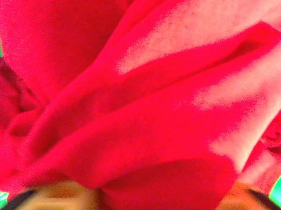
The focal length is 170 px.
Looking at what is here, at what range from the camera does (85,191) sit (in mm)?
64

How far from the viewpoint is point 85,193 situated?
2.47 inches

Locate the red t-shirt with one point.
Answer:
(140, 105)

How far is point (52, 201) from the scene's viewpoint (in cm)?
5.8

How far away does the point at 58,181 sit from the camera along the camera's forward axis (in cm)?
7.0

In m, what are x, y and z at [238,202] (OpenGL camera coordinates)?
(0.033, -0.032, -0.057)

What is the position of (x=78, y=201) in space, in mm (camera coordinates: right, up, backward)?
(-21, -32, -57)

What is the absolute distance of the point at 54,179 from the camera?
6.7 cm

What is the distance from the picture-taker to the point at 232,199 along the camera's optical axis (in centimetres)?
5.8

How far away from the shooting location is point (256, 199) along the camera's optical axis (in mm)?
57

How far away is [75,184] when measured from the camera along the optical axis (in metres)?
0.07
